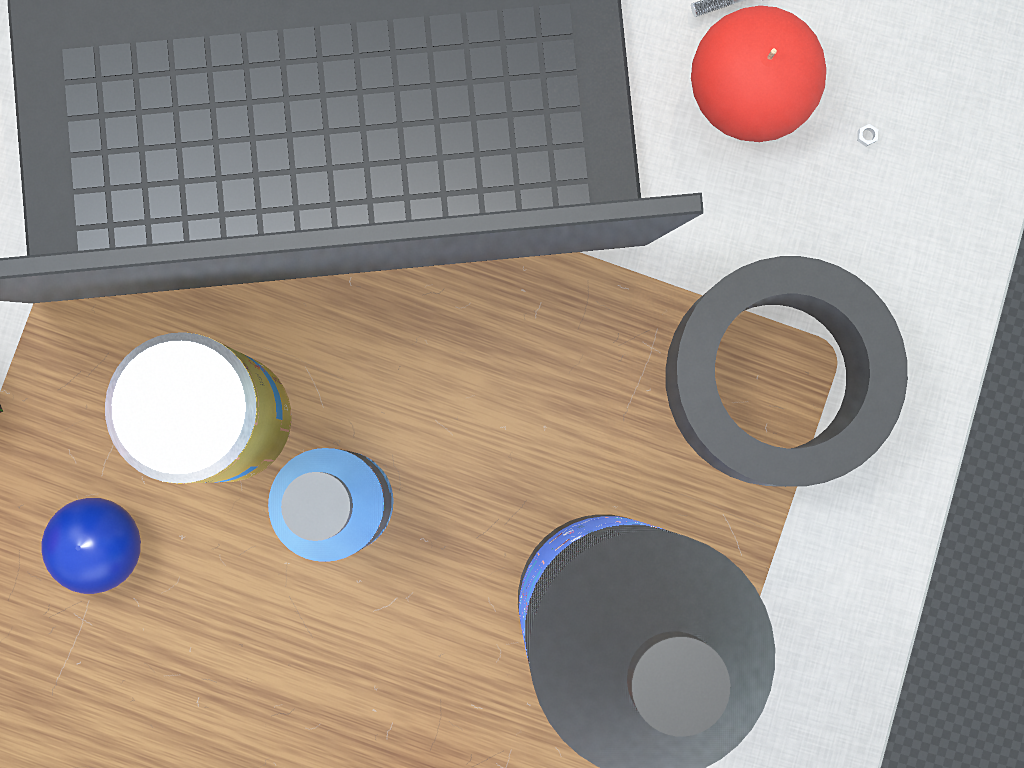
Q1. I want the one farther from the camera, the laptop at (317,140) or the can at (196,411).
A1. the laptop

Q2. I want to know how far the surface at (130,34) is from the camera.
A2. 759 mm

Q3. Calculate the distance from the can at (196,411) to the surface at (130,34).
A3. 235 mm

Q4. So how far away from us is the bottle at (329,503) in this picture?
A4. 640 mm

